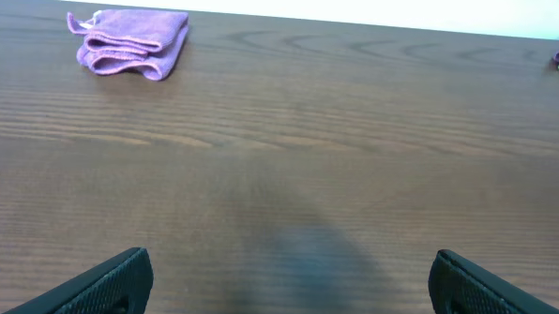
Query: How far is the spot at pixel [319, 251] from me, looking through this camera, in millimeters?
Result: 243 millimeters
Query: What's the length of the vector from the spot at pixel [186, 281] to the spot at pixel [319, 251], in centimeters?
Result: 10.3 centimeters
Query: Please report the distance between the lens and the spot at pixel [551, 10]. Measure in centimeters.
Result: 59.2 centimeters
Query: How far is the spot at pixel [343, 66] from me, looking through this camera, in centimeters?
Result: 45.9 centimeters
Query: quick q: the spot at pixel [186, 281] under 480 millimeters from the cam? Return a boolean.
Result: True
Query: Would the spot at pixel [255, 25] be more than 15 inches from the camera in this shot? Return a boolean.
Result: True
